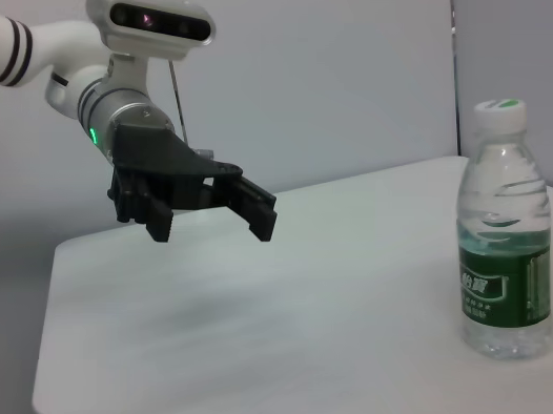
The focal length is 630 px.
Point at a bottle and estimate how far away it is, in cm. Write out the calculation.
Pixel: (504, 202)
Edges: (504, 100), (504, 358)
Apparent size = 358 − 100 = 258 px
Physical size ≈ 18.0 cm
Distance from the camera = focal length × physical size / apparent size = 630 × 18.0 / 258 = 44.0 cm
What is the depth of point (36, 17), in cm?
76.9
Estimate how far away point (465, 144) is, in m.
0.947
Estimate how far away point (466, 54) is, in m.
0.895
